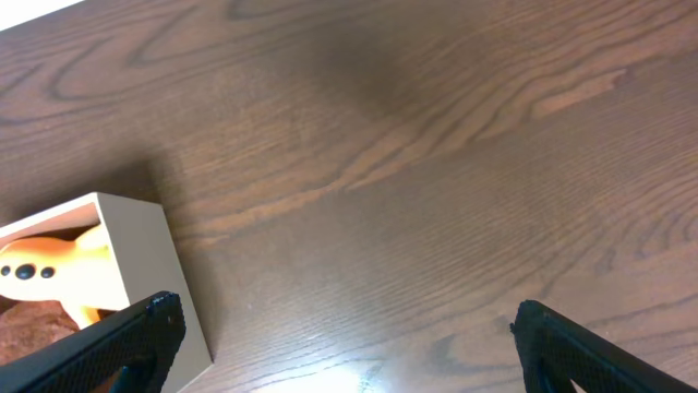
* **the yellow-orange toy at pixel (55, 269) L/R:** left
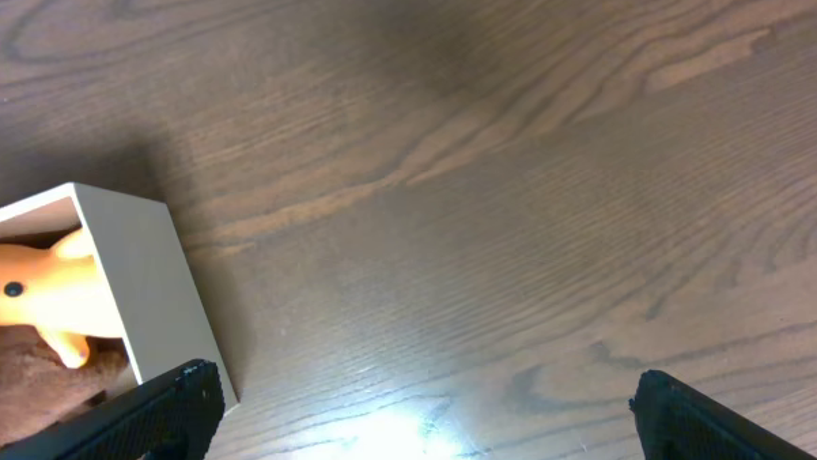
* **the orange toy at pixel (52, 296) L/R:** left
